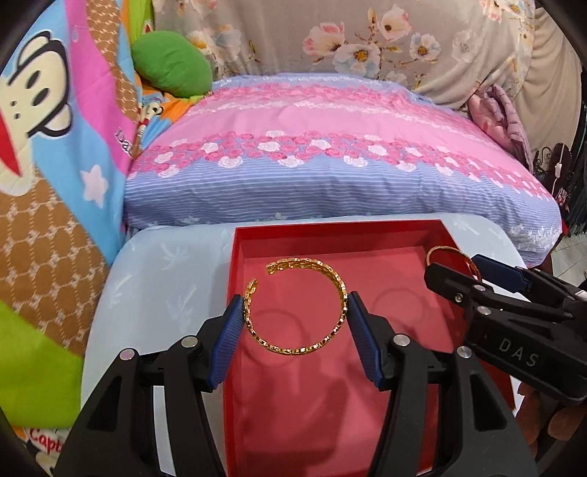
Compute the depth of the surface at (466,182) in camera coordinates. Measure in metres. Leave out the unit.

0.334

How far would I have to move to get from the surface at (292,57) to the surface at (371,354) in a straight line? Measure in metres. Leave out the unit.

1.065

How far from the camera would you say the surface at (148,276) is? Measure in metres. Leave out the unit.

0.233

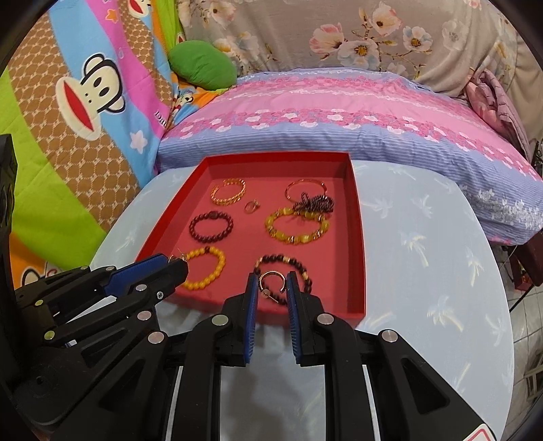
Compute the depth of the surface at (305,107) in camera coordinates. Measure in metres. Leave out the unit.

0.484

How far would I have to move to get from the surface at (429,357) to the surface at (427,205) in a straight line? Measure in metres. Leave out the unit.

0.221

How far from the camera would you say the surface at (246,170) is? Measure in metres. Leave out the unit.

0.347

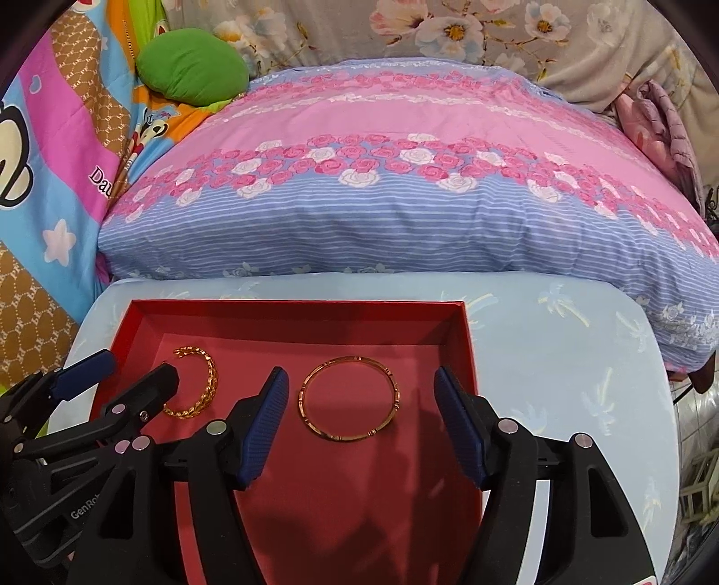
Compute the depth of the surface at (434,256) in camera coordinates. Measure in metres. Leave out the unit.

0.240

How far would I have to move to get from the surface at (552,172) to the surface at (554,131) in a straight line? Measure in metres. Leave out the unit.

0.225

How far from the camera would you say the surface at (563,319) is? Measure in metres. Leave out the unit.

0.181

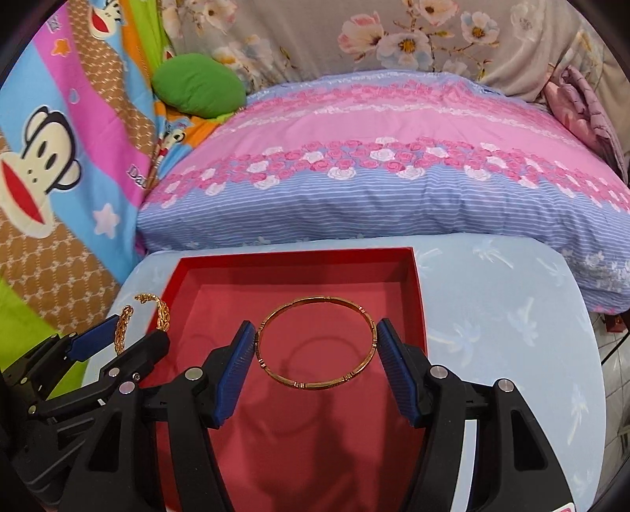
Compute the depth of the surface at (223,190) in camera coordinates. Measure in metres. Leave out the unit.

0.343

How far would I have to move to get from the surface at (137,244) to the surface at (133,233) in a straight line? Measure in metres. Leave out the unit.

0.033

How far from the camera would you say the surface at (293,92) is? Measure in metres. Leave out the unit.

0.707

